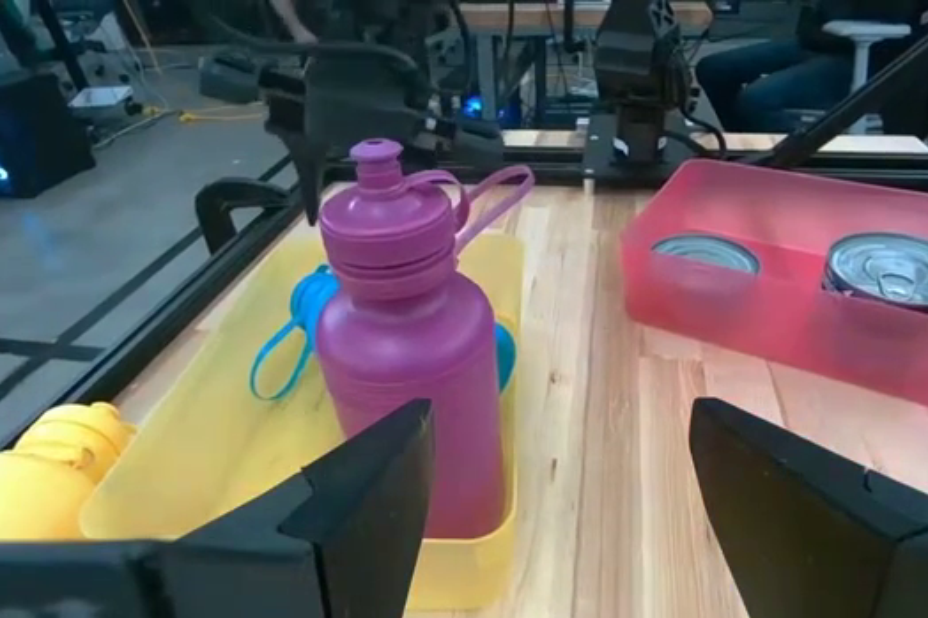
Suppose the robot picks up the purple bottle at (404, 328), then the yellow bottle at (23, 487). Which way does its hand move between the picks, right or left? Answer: Left
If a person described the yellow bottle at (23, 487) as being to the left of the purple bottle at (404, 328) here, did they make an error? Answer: No
